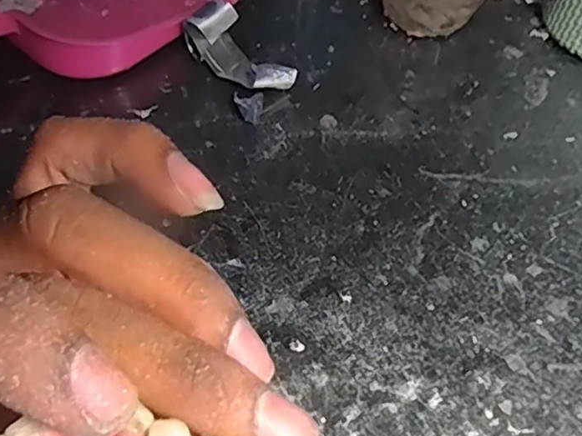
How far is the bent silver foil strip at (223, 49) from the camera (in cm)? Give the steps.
Opposite edges: (202, 6), (286, 91)
Real span ≈ 7.3 cm
Span in pixels = √((286 - 202)² + (91 - 6)²) = 120 px
Focal length ≈ 600 px
Depth = focal length × real span / span in pixels = 600 × 7.3 / 120 = 36.5 cm
